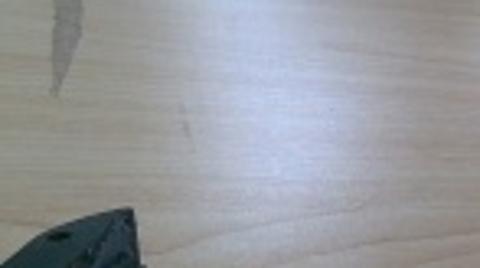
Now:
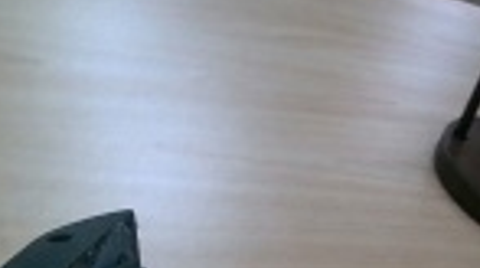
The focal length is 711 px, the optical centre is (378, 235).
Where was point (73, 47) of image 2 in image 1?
out of view
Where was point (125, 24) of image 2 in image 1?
out of view
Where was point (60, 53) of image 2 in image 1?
out of view
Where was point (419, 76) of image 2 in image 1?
out of view
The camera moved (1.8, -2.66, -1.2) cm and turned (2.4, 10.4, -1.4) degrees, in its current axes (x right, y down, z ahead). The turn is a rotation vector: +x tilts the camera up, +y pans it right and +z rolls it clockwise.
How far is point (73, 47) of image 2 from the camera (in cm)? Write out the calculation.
Same point in image 1: out of view, so can't triangulate
Estimated depth ≈ 30.3 cm
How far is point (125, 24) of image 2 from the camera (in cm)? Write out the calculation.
Same point in image 1: out of view, so can't triangulate
Estimated depth ≈ 33.8 cm
